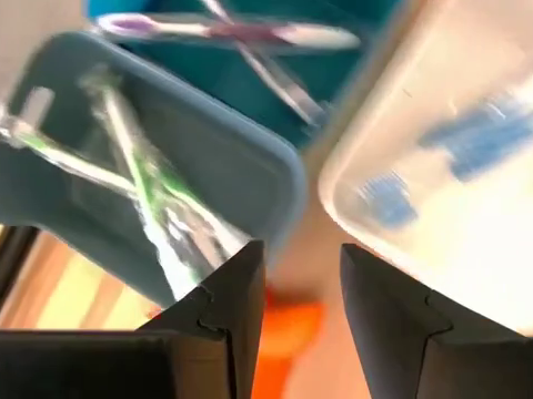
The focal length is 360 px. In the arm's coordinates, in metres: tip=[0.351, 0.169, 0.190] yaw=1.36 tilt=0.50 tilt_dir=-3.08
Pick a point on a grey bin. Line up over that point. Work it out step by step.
Grey bin: pixel (36, 200)
Going straight down, the gripper lands at: (316, 255)
Offset right in the picture ~ -0.195 m
Offset up in the picture ~ 0.040 m
Picture right, in the arm's axes = (cos(yaw), sin(yaw)) = (cos(1.36), sin(1.36)) = (0.209, 0.978)
Picture up, in the arm's axes = (-sin(yaw), cos(yaw)) = (-0.978, 0.209)
Move = offset right * picture right + offset up * picture up = -0.195 * (0.209, 0.978) + 0.040 * (-0.978, 0.209) = (-0.080, -0.182) m
Goal = tip + move = (0.351, 0.169) + (-0.080, -0.182) = (0.271, -0.013) m
Distance to move = sqrt((-0.080)**2 + (-0.182)**2) = 0.199 m
Lined up before the move (within 0.02 m)? 0.199 >= 0.02, so no
